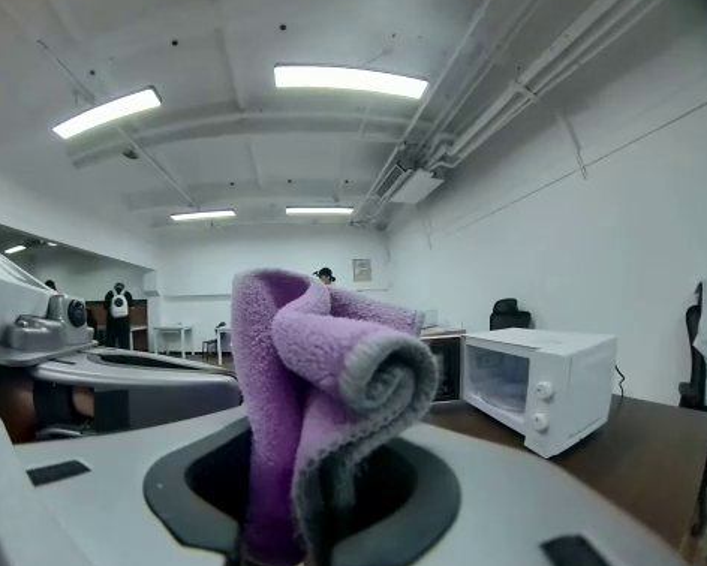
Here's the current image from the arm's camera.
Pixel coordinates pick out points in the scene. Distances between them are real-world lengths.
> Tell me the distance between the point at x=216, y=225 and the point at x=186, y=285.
1.57 m.
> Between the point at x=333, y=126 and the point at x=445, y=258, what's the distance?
2.51 m.
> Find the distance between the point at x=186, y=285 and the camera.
4.33 m.
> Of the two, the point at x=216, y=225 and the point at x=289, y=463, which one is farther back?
The point at x=216, y=225.
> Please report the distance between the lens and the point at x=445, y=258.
3.57 m.
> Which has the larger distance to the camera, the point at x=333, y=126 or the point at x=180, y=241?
The point at x=180, y=241.
